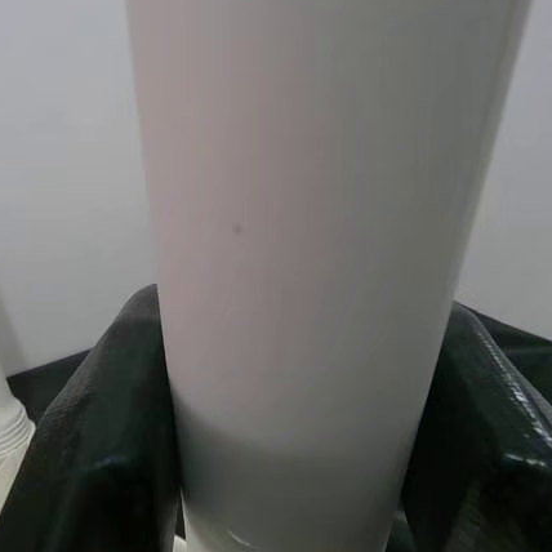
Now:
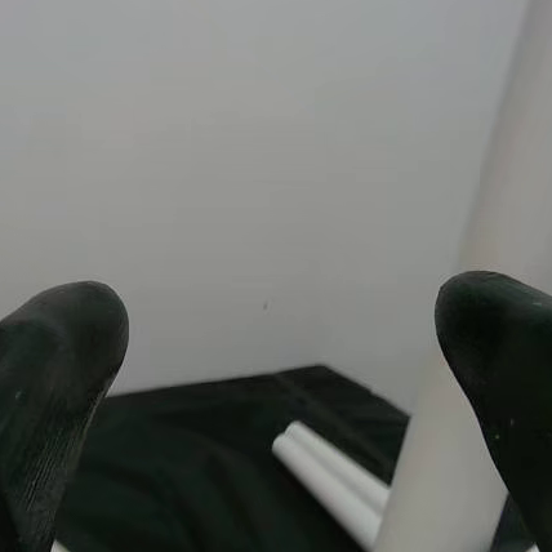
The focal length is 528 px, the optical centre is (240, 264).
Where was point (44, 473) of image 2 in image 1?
on the gripper
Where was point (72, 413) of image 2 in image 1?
on the gripper
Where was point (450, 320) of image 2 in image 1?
on the gripper
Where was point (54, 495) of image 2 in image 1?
on the gripper
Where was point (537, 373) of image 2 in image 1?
on the gripper
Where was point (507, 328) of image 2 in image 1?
on the gripper
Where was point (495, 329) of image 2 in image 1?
on the gripper
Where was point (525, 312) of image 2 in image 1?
on the gripper
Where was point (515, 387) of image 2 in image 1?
on the gripper
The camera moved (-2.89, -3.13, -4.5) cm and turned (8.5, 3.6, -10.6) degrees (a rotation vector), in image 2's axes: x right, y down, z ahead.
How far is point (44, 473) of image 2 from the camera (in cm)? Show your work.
Match in image 1: it moves with the camera, so can't triangulate
Estimated depth ≈ 6.7 cm
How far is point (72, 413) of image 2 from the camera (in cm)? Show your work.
Match in image 1: it moves with the camera, so can't triangulate
Estimated depth ≈ 7.5 cm
